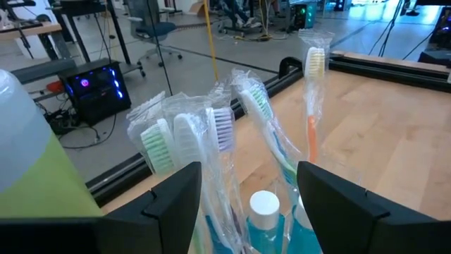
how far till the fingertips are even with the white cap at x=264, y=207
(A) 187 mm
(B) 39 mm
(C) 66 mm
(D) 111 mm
B
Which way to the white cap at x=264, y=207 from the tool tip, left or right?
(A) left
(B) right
B
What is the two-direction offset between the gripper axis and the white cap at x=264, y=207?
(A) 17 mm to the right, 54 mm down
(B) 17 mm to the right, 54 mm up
A
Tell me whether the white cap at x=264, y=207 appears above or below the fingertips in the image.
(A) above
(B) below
B
